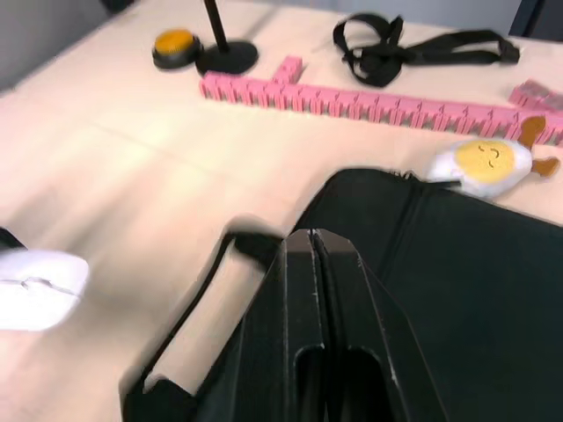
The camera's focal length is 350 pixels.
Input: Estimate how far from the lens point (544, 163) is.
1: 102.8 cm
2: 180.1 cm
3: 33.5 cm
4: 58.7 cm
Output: 3: 33.5 cm
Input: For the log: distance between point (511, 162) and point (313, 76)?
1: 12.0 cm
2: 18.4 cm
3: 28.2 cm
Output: 3: 28.2 cm
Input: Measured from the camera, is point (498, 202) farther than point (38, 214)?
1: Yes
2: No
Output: 2: No
